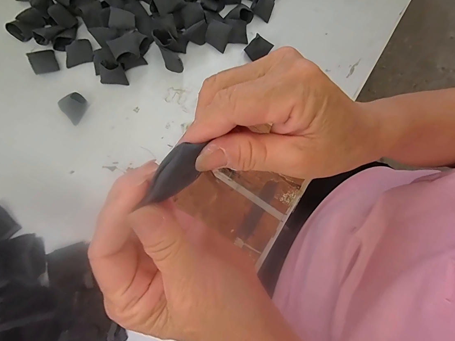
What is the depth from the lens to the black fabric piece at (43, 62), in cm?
41.0
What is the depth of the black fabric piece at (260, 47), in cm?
42.2
